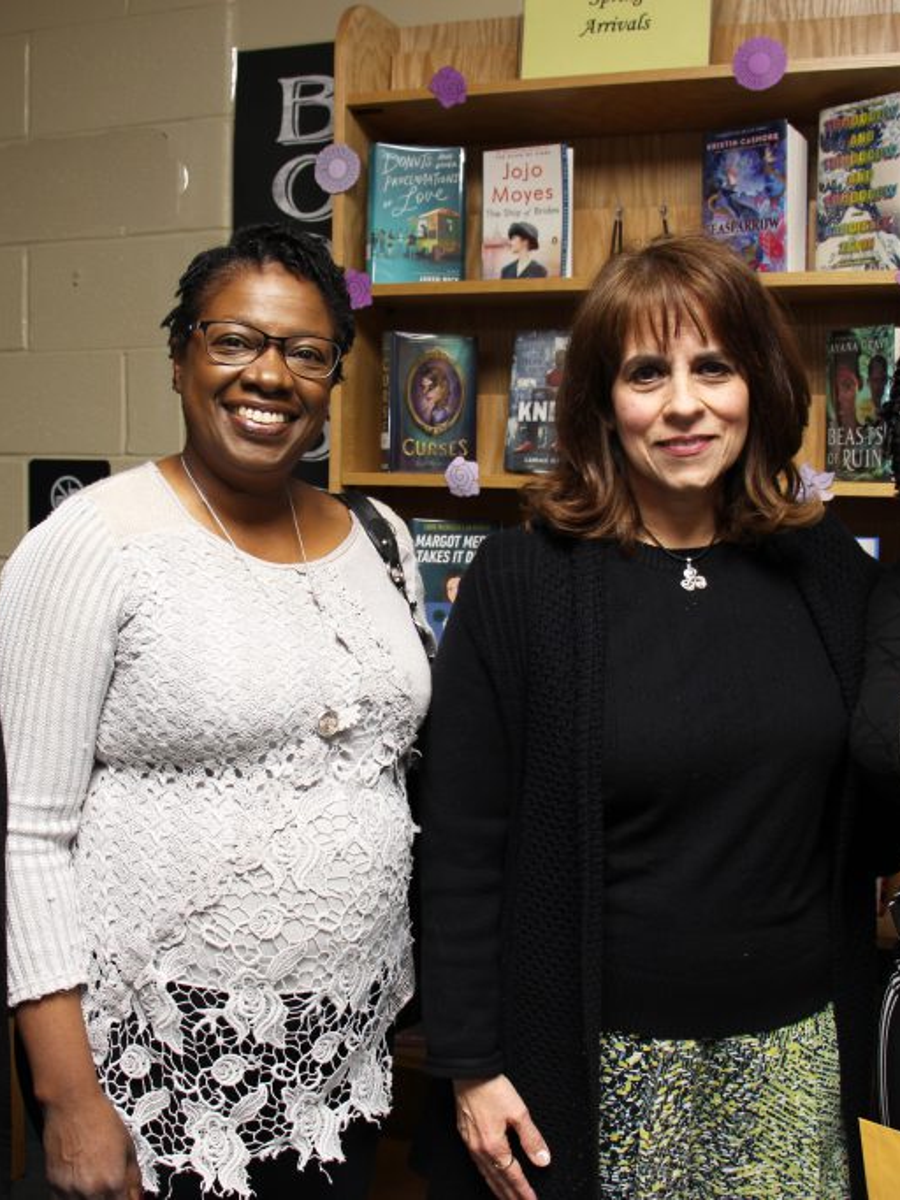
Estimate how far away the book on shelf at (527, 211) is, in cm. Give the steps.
Opposite edges: (527, 146), (527, 279)
Physical span ≈ 24.8 cm
Span in pixels = 279 - 146 = 133 px
Focal length ≈ 1260 px
Depth = focal length × physical span / span in pixels = 1260 × 24.8 / 133 = 234.9 cm
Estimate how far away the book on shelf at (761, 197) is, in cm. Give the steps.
Opposite edges: (763, 123), (763, 273)
Physical span ≈ 26.4 cm
Span in pixels = 273 - 123 = 150 px
Depth = focal length × physical span / span in pixels = 1260 × 26.4 / 150 = 221.8 cm
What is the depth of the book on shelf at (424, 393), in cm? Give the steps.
Opposite edges: (429, 333), (429, 473)
Physical span ≈ 26.8 cm
Span in pixels = 473 - 333 = 140 px
Depth = focal length × physical span / span in pixels = 1260 × 26.8 / 140 = 241.2 cm
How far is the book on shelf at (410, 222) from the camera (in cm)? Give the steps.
Opposite edges: (415, 146), (415, 283)
Physical span ≈ 25.9 cm
Span in pixels = 283 - 146 = 137 px
Depth = focal length × physical span / span in pixels = 1260 × 25.9 / 137 = 238.2 cm
